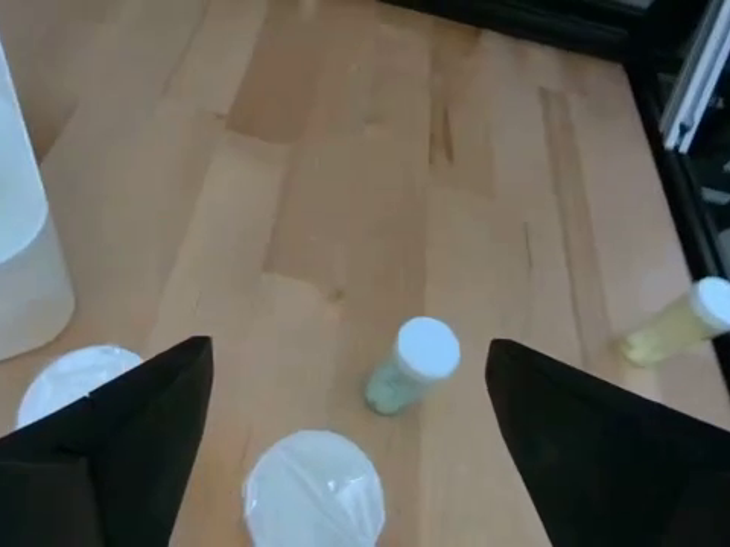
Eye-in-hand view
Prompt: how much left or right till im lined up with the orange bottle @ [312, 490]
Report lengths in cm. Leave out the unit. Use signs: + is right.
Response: -0.8

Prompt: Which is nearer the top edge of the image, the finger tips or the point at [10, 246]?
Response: the point at [10, 246]

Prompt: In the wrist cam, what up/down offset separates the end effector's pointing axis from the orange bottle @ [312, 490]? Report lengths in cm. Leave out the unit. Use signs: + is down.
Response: 6.2

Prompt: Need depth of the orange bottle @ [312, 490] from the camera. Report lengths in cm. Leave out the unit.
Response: 15.8

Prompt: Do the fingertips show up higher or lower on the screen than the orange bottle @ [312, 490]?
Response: higher

